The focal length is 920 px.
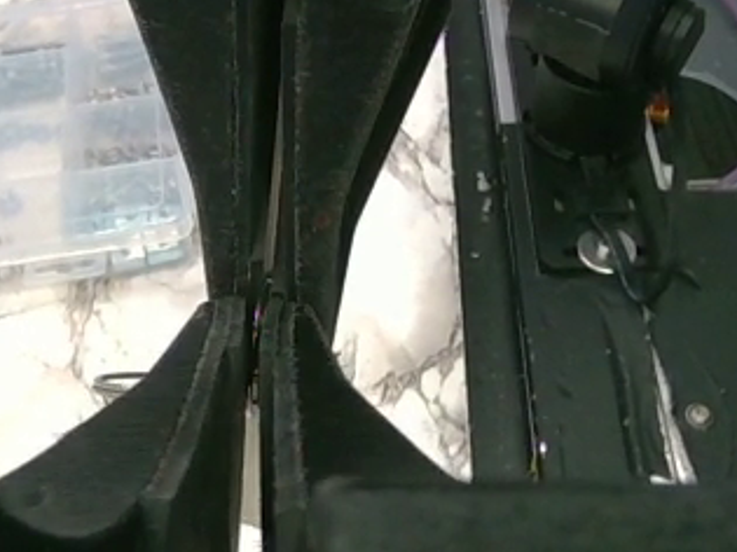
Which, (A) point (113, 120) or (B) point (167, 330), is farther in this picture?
(A) point (113, 120)

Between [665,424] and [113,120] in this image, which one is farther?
[113,120]

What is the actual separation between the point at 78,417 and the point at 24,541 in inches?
16.91

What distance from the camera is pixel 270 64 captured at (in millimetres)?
130

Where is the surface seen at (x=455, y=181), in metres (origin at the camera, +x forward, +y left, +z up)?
(0.537, -0.050, 0.056)

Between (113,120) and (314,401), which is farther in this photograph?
(113,120)

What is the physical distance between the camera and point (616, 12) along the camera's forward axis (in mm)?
422

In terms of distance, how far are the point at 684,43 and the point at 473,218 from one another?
0.148 meters

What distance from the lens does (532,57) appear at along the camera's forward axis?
1.897 ft

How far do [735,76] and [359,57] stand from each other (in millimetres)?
524

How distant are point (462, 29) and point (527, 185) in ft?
0.471

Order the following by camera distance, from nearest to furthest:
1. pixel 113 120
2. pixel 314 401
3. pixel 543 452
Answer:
pixel 314 401, pixel 543 452, pixel 113 120

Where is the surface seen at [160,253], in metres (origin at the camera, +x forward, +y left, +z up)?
(0.493, 0.114, 0.012)

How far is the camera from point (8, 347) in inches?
18.53

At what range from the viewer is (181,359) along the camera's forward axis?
11.7 cm

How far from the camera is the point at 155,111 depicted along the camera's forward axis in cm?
51.9

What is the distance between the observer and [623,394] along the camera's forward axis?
1.505 ft

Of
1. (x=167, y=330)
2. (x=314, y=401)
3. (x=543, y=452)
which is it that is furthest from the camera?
(x=167, y=330)

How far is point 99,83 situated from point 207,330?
442 millimetres

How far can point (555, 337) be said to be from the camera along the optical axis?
477 mm

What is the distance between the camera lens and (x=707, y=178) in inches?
21.05

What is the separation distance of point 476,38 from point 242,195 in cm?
49.7

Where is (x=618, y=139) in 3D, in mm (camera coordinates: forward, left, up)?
(515, -138, 76)
